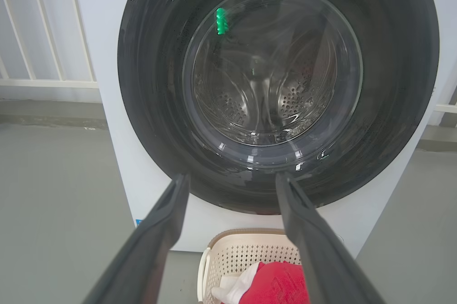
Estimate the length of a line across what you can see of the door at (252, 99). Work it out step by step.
Actual size ≈ 49.5 cm
Endpoints: (123, 99), (429, 99)
Apparent size = 429 − 123 = 306 px
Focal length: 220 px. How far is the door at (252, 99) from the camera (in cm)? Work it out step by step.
Distance from the camera = focal length × actual size / apparent size = 220 × 49.5 / 306 = 35.6 cm
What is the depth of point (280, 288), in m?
0.455
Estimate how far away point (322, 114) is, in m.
0.430
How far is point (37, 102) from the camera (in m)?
1.436
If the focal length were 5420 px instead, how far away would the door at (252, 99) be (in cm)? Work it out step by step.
Distance from the camera = focal length × actual size / apparent size = 5420 × 49.5 / 306 = 876.8 cm
